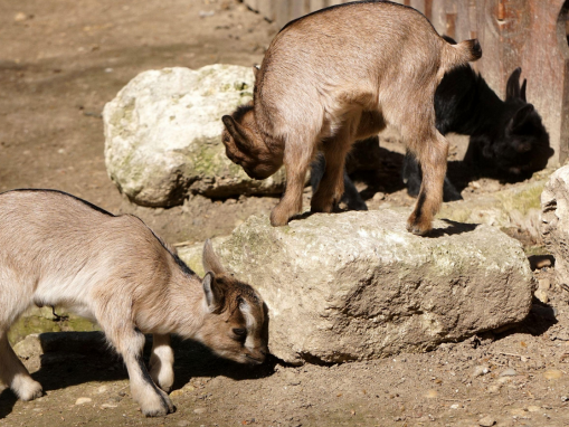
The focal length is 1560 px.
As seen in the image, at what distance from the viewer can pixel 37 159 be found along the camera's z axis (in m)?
16.5

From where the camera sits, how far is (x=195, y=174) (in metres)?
13.6

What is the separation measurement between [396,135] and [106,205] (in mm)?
3355

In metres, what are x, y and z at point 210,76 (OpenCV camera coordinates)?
(-0.67, -1.25, 14.27)

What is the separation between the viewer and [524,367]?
8634 mm

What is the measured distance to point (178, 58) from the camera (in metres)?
19.4

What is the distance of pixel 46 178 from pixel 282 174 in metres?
3.04

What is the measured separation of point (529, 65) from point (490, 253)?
13.5 ft

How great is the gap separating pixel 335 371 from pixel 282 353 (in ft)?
1.28

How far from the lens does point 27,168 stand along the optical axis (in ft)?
52.9

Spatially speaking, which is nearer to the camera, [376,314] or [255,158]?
[376,314]

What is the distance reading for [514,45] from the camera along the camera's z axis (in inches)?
504

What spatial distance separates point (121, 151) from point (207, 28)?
7.85 m

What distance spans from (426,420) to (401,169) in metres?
7.12

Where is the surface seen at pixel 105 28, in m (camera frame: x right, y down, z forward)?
(-2.61, -2.70, 22.78)

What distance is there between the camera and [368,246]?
8.55m

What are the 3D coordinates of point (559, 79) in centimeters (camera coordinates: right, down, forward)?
(213, -103, 1210)

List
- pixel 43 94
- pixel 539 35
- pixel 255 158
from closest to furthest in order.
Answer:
pixel 255 158 → pixel 539 35 → pixel 43 94

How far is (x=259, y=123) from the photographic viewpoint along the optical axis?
33.4 ft

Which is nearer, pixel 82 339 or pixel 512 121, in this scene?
pixel 82 339

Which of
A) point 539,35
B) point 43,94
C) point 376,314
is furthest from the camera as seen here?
point 43,94

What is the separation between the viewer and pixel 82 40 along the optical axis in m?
22.0

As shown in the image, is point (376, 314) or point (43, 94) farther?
point (43, 94)
